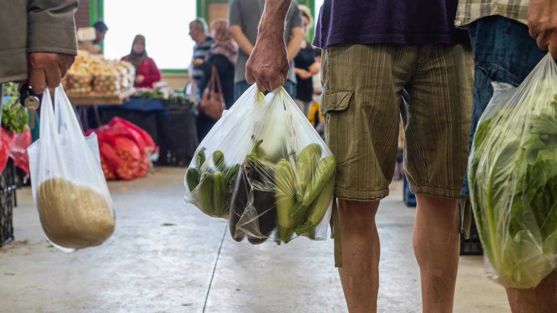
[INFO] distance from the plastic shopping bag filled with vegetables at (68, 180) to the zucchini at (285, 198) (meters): 0.65
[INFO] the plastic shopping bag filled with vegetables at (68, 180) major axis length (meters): 0.42
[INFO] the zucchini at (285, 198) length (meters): 0.18
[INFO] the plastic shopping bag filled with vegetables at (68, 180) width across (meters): 0.19
